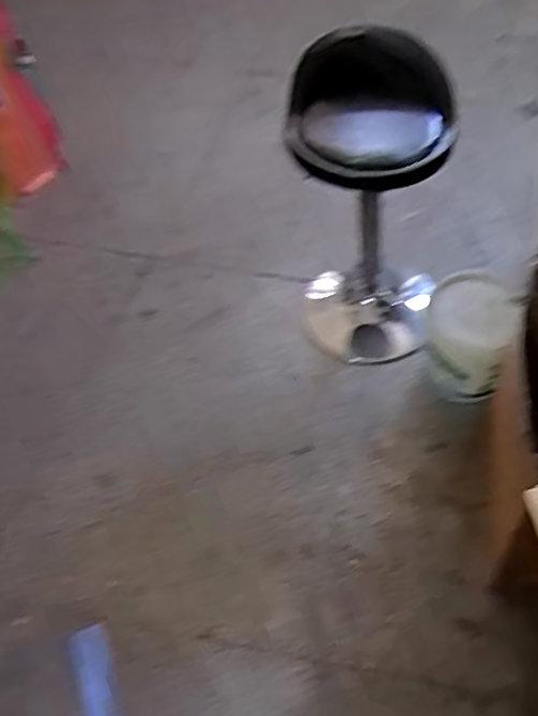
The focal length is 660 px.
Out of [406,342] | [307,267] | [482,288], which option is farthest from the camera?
[307,267]

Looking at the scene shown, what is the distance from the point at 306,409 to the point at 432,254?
2.675 feet

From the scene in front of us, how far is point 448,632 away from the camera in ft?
4.433

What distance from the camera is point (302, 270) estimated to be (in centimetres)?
213.2

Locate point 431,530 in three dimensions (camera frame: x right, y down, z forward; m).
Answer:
(0.389, 0.410, 1.494)

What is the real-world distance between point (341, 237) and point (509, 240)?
58.8 centimetres

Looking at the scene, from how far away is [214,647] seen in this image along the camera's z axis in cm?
142.1

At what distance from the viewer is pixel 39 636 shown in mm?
1473

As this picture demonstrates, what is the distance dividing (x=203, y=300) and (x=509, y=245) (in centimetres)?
104.7

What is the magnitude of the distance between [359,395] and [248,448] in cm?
32.7

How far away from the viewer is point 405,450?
5.382 ft

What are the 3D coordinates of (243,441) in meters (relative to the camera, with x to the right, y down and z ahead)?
(-0.051, 0.219, 1.721)

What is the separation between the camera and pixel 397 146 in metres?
1.430

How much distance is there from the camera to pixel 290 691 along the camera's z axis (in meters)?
1.347

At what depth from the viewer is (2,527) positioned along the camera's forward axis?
1.634 m

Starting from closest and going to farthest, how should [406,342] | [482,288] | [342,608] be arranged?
[342,608] → [482,288] → [406,342]

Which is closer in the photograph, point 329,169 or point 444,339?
point 329,169

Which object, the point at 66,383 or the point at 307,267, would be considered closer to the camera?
the point at 66,383

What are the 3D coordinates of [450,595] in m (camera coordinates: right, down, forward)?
(0.407, 0.530, 1.387)

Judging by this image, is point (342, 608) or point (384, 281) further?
point (384, 281)

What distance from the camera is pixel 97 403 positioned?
185.0 centimetres

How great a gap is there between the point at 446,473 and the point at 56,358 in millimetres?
1112

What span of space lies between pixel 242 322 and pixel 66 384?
19.48 inches
